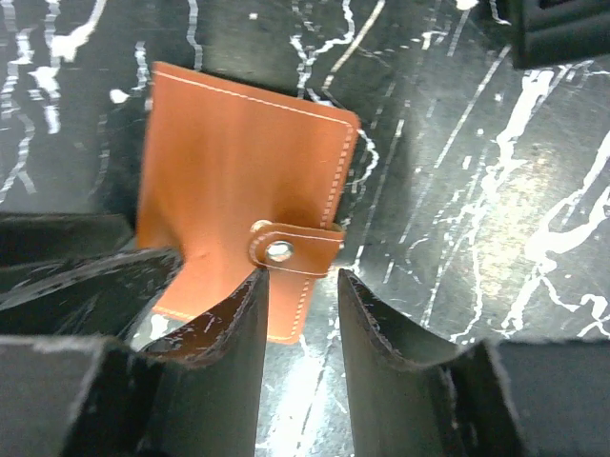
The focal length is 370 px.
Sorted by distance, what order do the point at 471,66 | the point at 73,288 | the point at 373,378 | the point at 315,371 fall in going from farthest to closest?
the point at 315,371 → the point at 471,66 → the point at 73,288 → the point at 373,378

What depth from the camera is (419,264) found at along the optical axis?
16.4cm

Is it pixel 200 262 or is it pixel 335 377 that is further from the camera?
pixel 335 377

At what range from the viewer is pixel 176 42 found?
5.59 inches

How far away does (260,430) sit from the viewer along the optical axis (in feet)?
0.686

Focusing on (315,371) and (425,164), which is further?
(315,371)

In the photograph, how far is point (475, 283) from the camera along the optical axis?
165mm

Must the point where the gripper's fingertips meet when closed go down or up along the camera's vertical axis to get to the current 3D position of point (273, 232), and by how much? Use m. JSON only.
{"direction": "up", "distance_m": 0.019}

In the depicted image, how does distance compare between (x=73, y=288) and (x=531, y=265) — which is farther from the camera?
(x=531, y=265)

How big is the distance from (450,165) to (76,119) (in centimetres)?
15.6

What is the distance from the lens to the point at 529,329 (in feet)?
0.559

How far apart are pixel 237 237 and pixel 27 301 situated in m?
0.074

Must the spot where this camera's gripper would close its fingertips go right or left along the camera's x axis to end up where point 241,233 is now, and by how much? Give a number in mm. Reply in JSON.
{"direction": "left", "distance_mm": 26}

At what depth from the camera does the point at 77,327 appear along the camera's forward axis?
0.117 meters

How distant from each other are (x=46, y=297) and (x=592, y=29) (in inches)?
6.25

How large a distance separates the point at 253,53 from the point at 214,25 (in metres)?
0.017

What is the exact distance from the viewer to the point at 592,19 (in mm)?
90

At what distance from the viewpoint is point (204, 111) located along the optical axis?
0.448 ft

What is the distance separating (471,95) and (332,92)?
2.05 inches

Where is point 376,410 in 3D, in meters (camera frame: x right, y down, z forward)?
(0.013, 0.034, 0.071)

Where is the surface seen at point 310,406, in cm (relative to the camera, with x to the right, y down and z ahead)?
(0.1, 9.3, 19.9)

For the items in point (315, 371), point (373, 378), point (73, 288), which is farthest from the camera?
point (315, 371)

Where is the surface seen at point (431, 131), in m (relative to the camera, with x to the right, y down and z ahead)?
(0.048, -0.039, 0.144)

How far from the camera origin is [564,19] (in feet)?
0.309

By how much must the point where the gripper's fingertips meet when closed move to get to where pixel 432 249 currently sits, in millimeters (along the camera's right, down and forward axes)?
(55, -12, 12)

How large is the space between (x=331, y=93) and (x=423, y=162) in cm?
4.5

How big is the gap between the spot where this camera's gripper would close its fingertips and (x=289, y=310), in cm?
2.6
